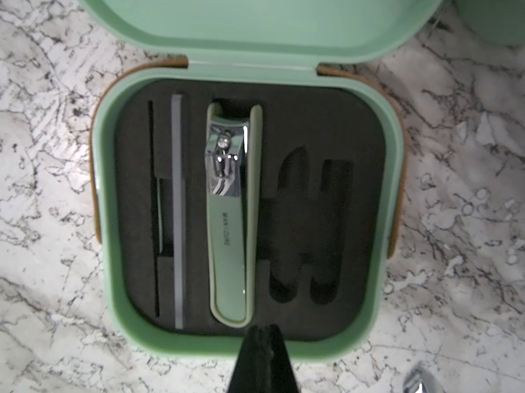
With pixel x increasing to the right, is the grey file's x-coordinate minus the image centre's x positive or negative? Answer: negative
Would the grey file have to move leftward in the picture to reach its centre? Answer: no
